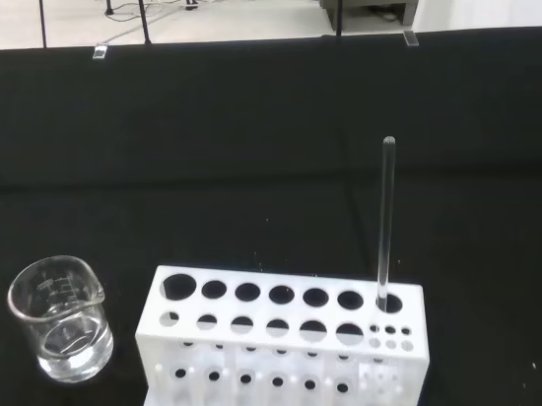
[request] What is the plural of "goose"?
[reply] Geese
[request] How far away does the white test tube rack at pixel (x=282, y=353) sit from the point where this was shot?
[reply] about 48.6 cm
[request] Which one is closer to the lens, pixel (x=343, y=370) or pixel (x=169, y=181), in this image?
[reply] pixel (x=343, y=370)
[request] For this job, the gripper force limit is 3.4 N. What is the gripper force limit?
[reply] The gripper force limit is 3.4 N.
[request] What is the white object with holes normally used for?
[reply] Holding test tubes upright
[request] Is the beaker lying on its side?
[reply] No, the beaker is standing upright.
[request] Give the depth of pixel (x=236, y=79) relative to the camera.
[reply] about 90.9 cm
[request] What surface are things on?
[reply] They are on a plain black surface.
